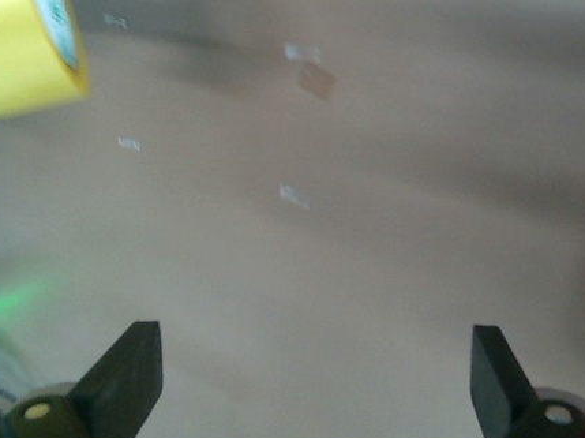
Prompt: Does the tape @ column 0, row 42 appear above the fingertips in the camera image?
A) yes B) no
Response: A

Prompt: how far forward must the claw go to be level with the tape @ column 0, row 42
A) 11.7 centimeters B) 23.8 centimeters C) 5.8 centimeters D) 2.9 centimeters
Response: A

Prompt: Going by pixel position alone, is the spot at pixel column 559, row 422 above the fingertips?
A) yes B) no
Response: B

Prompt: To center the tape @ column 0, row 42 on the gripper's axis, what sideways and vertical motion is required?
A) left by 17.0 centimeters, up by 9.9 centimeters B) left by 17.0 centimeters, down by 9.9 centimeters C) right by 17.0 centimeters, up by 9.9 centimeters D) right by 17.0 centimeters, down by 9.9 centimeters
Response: A

